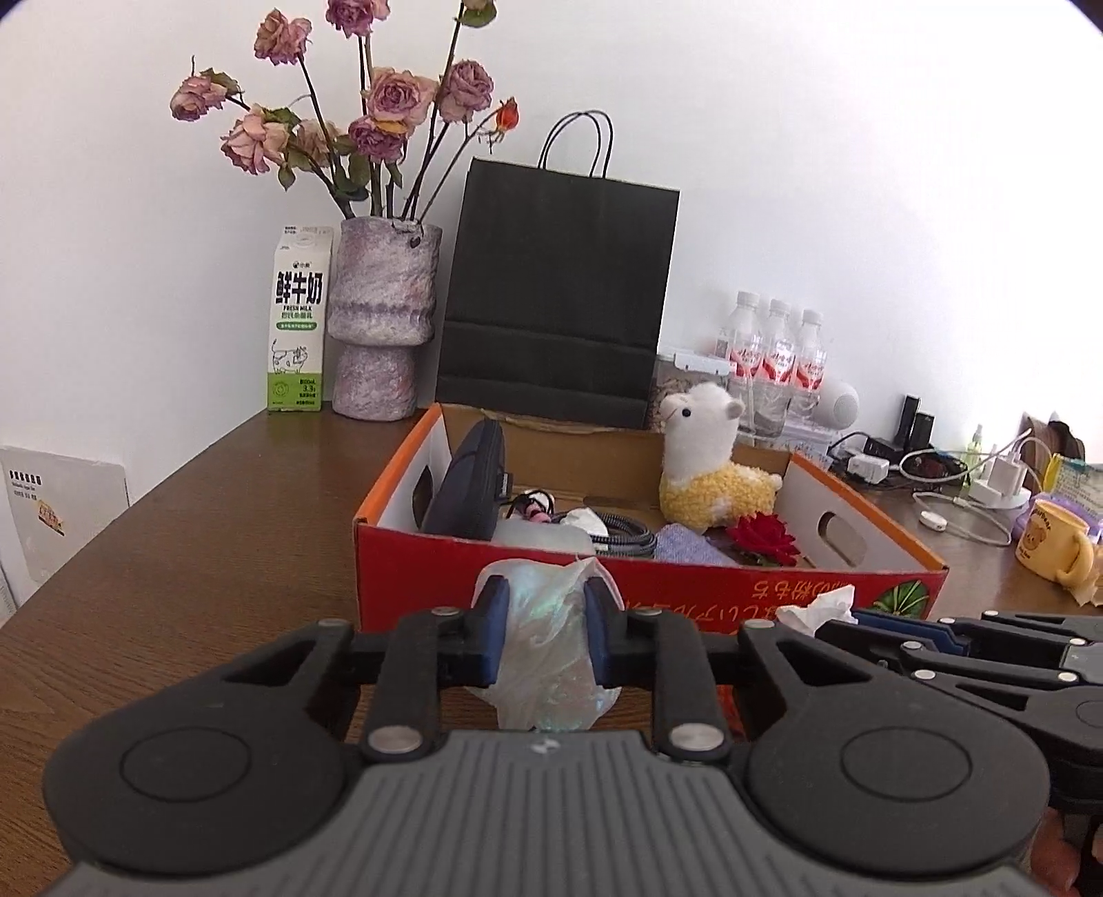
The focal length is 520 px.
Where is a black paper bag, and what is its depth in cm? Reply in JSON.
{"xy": [558, 296], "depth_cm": 57.5}
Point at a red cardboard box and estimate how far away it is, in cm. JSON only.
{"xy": [647, 593], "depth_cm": 21.9}
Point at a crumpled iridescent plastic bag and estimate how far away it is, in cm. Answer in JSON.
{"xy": [548, 662], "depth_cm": 12.9}
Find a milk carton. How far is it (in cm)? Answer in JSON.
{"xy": [297, 330], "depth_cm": 56.4}
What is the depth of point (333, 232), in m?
0.558
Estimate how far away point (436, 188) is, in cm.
59.4
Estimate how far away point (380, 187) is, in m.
0.489
